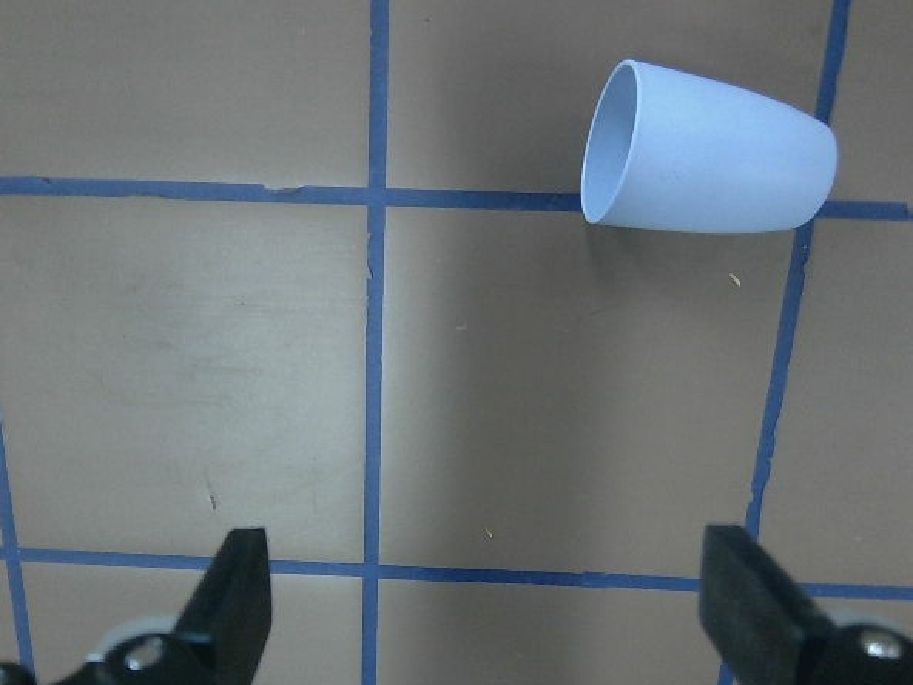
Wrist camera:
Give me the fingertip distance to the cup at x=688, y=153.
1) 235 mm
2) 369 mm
1) 235 mm
